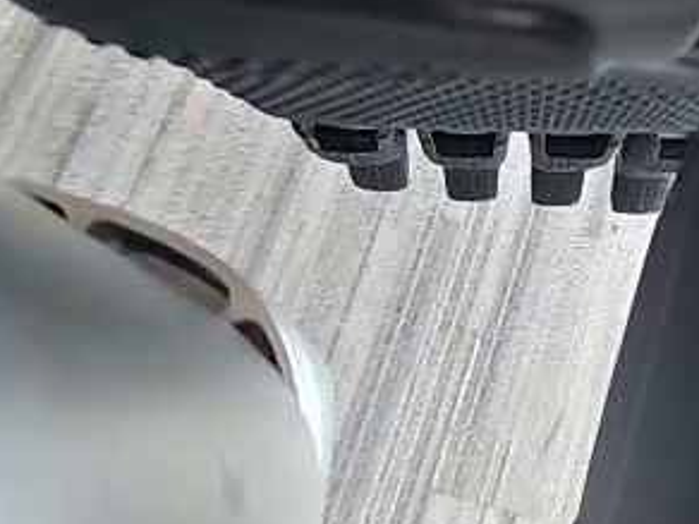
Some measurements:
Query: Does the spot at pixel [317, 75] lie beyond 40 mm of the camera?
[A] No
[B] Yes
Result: B
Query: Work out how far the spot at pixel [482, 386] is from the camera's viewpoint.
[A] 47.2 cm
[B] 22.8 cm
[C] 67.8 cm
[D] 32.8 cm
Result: C
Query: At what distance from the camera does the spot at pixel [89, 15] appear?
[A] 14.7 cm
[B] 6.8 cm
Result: B
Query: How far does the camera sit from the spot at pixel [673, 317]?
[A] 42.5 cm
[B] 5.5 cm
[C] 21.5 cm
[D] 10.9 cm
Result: B
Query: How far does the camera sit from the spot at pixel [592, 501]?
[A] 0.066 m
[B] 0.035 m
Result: A
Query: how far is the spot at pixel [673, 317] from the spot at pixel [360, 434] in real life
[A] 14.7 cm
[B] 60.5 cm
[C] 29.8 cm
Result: B
